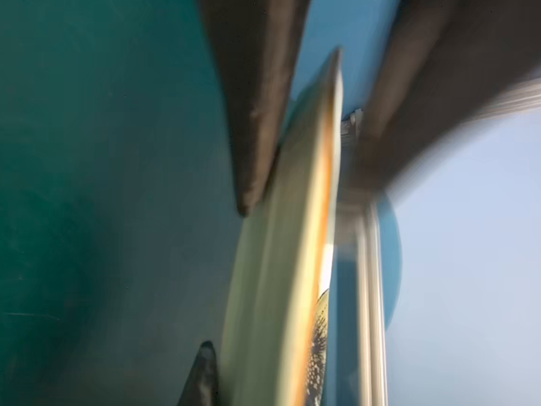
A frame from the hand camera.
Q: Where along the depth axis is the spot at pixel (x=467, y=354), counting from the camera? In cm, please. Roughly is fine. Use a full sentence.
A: The depth of the spot at pixel (x=467, y=354) is 49 centimeters.
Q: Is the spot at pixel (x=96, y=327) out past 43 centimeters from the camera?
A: no
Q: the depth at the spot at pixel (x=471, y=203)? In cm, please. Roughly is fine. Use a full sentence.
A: Along the camera's viewing axis, the spot at pixel (x=471, y=203) is 54 centimeters out.
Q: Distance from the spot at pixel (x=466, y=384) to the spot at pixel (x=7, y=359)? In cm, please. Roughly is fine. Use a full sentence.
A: The direct distance between the spot at pixel (x=7, y=359) and the spot at pixel (x=466, y=384) works out to 53 centimeters.
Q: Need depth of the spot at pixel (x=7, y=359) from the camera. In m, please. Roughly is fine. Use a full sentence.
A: Along the camera's viewing axis, the spot at pixel (x=7, y=359) is 0.16 meters out.
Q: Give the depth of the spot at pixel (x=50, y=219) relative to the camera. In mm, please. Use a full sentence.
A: The spot at pixel (x=50, y=219) lies at roughly 182 millimeters from the camera.
